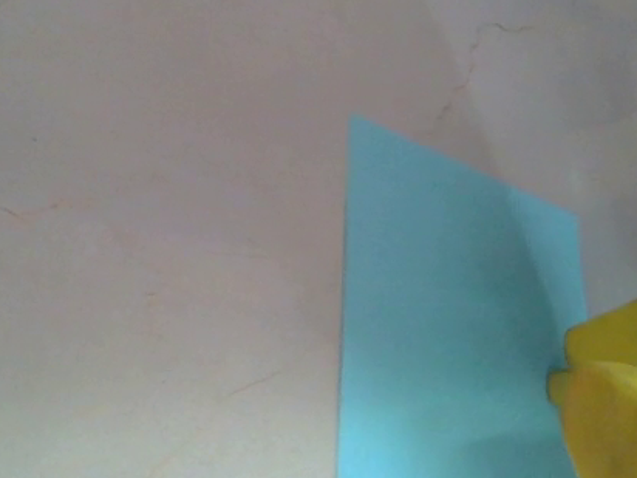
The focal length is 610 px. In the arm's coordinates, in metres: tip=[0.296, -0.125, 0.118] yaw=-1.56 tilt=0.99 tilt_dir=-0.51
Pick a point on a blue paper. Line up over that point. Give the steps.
Blue paper: pixel (464, 279)
Spot straight below the gripper: (35, 397)
Error right in the image ≈ 0.204 m
Error up in the image ≈ 0.054 m
Image right, in the arm's axes = (cos(yaw), sin(yaw)) = (cos(-1.56), sin(-1.56)) = (0.011, -1.000)
Image up, in the arm's axes = (-sin(yaw), cos(yaw)) = (1.000, 0.011)
Move = error right * image right + error up * image up = 0.204 * (0.011, -1.000) + 0.054 * (1.000, 0.011) = (0.056, -0.203) m
Goal = tip + move = (0.296, -0.125) + (0.056, -0.203) = (0.352, -0.328) m
Distance to move = sqrt(0.056^2 + (-0.203)^2) = 0.211 m
Lined up already (within 0.02 m)? 0.211 >= 0.02, so no
